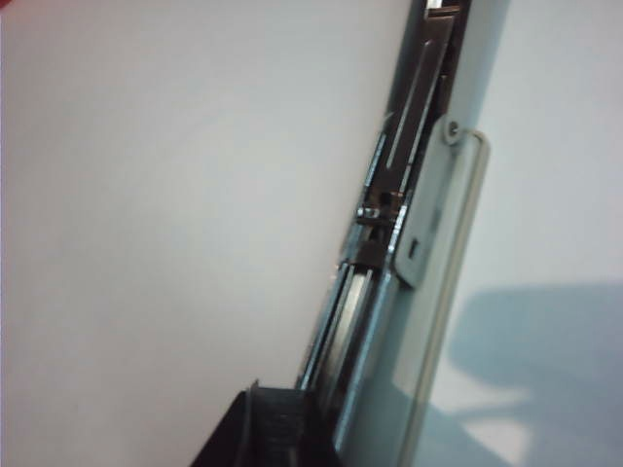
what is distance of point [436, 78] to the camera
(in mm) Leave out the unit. 137
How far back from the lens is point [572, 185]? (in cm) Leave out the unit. 13.3
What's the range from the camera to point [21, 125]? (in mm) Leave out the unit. 317
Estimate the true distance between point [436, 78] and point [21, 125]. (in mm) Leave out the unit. 308
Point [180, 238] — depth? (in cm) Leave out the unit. 20.2
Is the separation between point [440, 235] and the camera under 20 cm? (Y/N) Y
